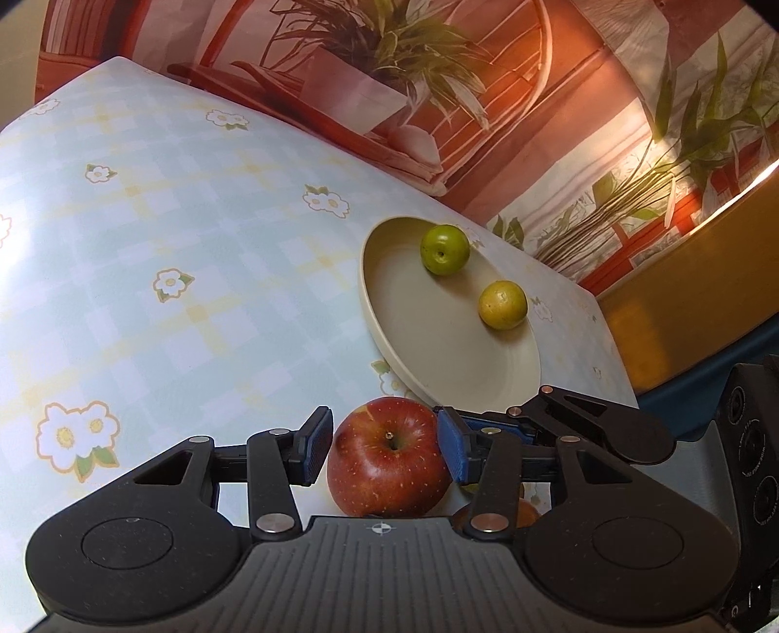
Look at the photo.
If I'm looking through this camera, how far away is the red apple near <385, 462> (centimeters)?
Looks like 12.5 centimeters.
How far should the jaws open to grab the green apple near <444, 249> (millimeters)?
About 42 millimeters across.
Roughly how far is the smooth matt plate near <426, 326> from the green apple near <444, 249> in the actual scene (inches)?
That's roughly 2.7 inches.
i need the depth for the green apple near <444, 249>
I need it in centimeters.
Estimated at 29.3 centimeters.
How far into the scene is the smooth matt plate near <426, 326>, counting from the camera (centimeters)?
27.6 centimeters, roughly.
